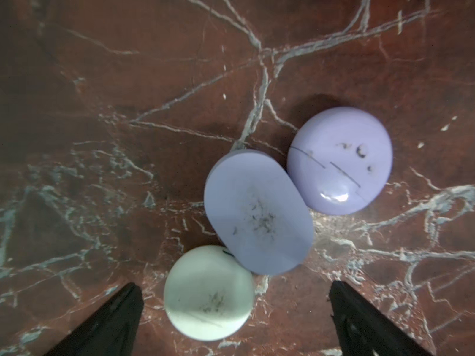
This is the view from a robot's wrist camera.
Input: What move in the plane perpendicular to the gripper's axis makes the tool tip face the lilac oval case at pixel (x=340, y=156) head-on? [centimeters]
Output: The horizontal and vertical correction to target the lilac oval case at pixel (x=340, y=156) is 4.6 centimeters right and 5.6 centimeters up.
Input: How far forward along the gripper's pointing direction does the lilac oval case at pixel (x=340, y=156) sit relative to the gripper's fingertips? [centimeters]
Output: The forward distance from the fingertips along the approach axis to the lilac oval case at pixel (x=340, y=156) is 2.1 centimeters.
